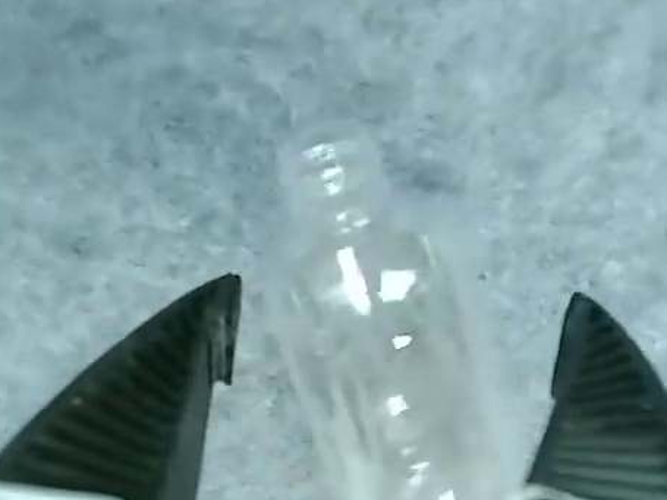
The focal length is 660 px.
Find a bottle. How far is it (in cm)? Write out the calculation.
Position in the image: (378, 336)
Endpoints: (287, 371), (470, 305)
Apparent size = √((470 − 287)² + (371 − 305)²) = 195 px
Physical size ≈ 4.8 cm
Depth = focal length × physical size / apparent size = 660 × 4.8 / 195 = 16.2 cm
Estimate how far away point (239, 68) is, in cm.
13.6
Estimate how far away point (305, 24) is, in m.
0.13
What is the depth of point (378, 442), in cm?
17.4
